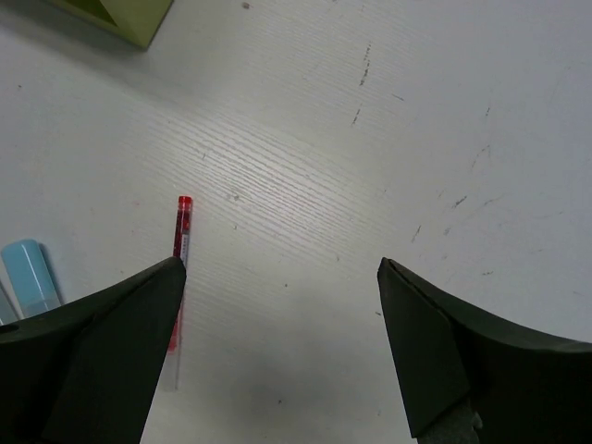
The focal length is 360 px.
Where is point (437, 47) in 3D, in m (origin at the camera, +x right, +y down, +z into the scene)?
(0.117, -0.148, 0.295)

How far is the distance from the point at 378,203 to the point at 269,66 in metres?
0.139

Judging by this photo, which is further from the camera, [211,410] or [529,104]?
[529,104]

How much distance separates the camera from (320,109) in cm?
28.6

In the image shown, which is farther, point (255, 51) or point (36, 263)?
point (255, 51)

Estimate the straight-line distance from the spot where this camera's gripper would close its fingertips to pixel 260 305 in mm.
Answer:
131

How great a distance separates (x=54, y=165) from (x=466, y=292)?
1.088 ft

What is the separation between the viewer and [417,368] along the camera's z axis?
0.344 ft

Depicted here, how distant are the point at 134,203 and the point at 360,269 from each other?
0.587 ft

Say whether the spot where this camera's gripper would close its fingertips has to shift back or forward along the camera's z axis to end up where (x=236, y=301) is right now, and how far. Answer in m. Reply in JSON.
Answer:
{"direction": "forward", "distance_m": 0.122}

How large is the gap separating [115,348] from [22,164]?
25.1 centimetres

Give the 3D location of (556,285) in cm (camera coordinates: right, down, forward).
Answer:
(20.7, 4.6, 28.4)

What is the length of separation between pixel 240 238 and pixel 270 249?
0.079ft

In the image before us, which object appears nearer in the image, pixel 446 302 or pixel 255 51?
pixel 446 302

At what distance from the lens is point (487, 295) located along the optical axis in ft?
0.922

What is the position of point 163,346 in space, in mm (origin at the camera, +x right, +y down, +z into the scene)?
(-47, 42, 128)

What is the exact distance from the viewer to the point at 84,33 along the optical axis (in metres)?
0.282

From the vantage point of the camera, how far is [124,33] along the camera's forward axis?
0.270m

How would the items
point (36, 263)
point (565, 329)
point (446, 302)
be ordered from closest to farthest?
point (446, 302) → point (36, 263) → point (565, 329)

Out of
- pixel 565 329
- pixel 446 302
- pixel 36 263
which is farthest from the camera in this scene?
pixel 565 329

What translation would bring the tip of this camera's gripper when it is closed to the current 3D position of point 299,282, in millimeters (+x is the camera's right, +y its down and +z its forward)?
(9, 25, 125)

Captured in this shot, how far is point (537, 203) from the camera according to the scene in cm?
28.9

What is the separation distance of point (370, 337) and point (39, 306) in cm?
23.9

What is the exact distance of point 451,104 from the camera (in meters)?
0.292

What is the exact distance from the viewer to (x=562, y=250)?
0.942 ft

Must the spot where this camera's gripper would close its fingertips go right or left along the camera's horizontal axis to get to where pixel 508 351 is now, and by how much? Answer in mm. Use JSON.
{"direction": "right", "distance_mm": 43}

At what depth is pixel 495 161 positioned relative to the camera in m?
0.290
